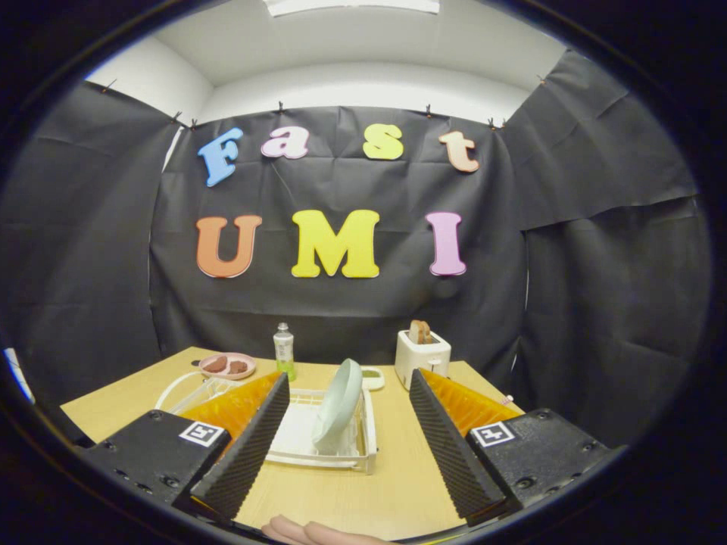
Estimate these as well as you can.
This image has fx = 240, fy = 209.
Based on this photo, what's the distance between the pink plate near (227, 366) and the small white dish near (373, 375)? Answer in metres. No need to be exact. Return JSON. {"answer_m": 0.50}
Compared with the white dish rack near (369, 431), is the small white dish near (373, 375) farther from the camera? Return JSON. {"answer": true}
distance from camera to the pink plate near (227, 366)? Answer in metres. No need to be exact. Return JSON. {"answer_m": 0.68}
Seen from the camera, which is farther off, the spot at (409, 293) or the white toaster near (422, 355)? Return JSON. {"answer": "spot at (409, 293)"}
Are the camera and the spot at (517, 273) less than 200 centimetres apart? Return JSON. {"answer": true}
